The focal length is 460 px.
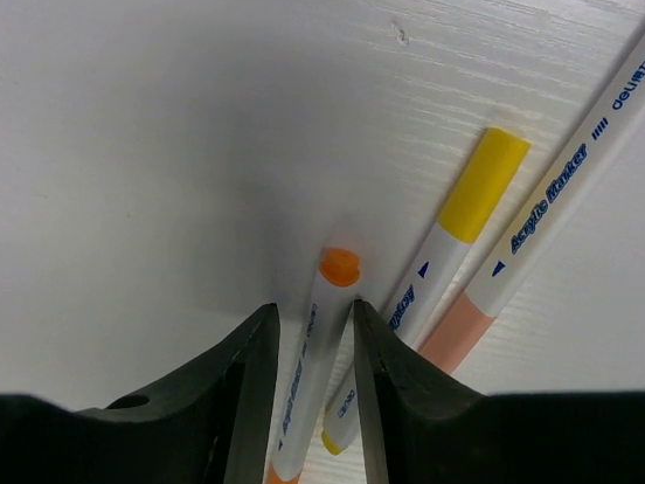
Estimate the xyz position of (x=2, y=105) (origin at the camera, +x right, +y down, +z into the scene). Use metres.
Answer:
(-0.089, -0.038, 0.130)

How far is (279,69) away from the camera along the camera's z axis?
12.1 cm

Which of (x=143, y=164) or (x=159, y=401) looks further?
(x=143, y=164)

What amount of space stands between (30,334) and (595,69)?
19.3 centimetres

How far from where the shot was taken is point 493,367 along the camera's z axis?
0.502ft

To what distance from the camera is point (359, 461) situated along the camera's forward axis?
0.574 feet

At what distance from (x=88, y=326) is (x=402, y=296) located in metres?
0.107

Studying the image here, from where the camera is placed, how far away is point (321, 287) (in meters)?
0.140

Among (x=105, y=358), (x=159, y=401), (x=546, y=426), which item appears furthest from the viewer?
(x=105, y=358)

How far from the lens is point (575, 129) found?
12.1 cm

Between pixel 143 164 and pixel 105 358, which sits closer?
pixel 143 164

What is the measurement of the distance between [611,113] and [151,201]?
0.128 m

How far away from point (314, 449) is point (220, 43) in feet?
0.468

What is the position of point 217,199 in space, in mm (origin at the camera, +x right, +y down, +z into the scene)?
(-31, -13, 137)

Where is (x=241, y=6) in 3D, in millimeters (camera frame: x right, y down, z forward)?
(-20, -59, 116)

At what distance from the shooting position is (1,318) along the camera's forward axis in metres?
0.160

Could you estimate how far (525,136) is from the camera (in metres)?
0.123

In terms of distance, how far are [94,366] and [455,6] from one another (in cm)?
16.2

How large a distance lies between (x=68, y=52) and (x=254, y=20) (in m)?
0.051

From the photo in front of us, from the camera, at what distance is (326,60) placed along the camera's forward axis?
0.120 m

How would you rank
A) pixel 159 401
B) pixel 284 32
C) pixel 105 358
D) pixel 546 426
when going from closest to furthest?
pixel 546 426 → pixel 159 401 → pixel 284 32 → pixel 105 358

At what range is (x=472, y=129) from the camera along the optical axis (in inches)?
4.86

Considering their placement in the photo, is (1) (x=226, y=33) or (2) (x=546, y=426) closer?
(2) (x=546, y=426)
